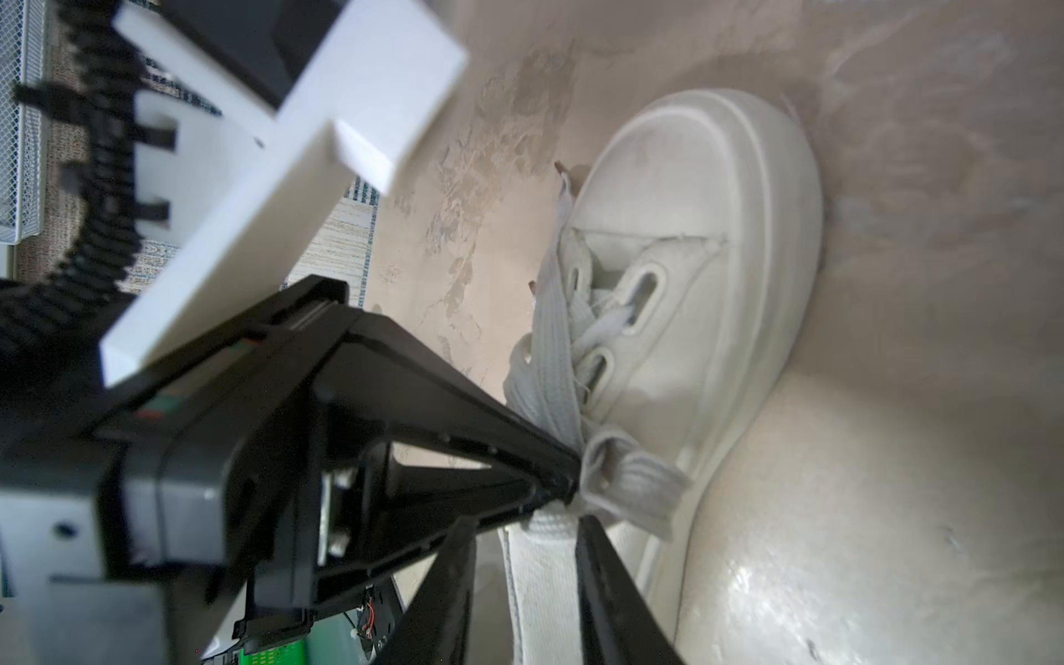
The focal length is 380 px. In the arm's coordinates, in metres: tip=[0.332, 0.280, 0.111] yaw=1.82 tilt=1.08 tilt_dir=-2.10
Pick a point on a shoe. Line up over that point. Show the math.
Shoe: pixel (674, 282)
Going straight down, the gripper lands at: (709, 492)
Offset right in the picture ≈ 0.023 m (measured in the arm's xy plane; from this camera angle, the point appears left of the landing spot)
Offset up in the picture ≈ 0.065 m
Picture right, in the arm's axes = (cos(yaw), sin(yaw)) = (cos(1.82), sin(1.82)) = (-0.247, 0.969)
Picture up, in the arm's axes = (-sin(yaw), cos(yaw)) = (-0.969, -0.247)
Move = offset right * picture right + offset up * picture up = 0.023 * (-0.247, 0.969) + 0.065 * (-0.969, -0.247) = (-0.069, 0.006) m
Goal = tip + move = (0.332, 0.280) + (-0.069, 0.006) = (0.263, 0.286) m
Length of the move = sqrt((-0.069)^2 + 0.006^2) = 0.069 m
Already lined up (within 0.02 m)? 0.069 >= 0.02, so no
